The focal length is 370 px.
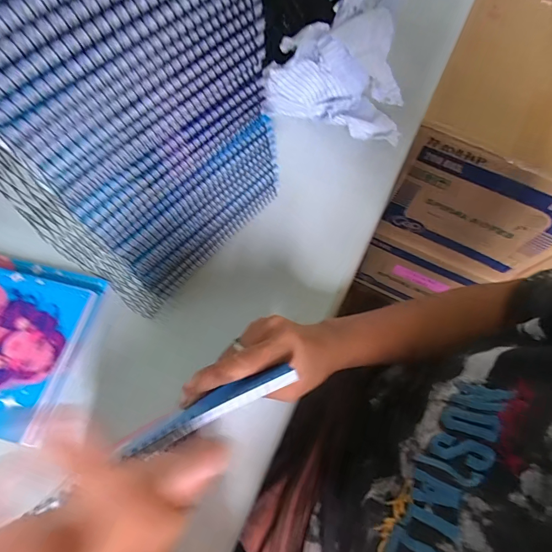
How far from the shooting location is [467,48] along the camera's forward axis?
660 mm

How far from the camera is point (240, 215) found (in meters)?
0.425

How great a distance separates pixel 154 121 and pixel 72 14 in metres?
0.088

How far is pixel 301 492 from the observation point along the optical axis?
43.7 cm

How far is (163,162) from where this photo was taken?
0.296 m

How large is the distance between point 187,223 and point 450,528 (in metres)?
0.313

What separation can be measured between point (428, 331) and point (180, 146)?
0.269 metres

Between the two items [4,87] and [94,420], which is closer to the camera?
[4,87]

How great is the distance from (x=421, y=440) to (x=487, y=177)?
482mm

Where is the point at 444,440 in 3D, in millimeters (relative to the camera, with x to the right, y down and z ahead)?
(118, 115, 258)

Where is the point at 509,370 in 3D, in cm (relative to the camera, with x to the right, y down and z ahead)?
(16.3, 6.6, 25.5)

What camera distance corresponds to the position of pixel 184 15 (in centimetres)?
21.8

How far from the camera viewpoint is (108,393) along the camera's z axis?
1.233 ft

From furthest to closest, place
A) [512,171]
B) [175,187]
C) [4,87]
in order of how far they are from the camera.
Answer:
[512,171]
[175,187]
[4,87]

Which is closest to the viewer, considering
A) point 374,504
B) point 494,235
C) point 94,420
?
point 374,504

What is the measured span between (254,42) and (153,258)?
0.692 ft

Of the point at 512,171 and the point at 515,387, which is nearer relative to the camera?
the point at 515,387

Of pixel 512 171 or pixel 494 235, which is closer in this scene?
pixel 512 171

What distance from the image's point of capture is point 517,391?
9.36 inches

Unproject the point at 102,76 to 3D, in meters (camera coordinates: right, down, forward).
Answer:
(-0.100, -0.115, 0.208)

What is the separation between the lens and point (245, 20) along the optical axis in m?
0.261

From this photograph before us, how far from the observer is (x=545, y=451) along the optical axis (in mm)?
196

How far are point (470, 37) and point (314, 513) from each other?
32.07 inches
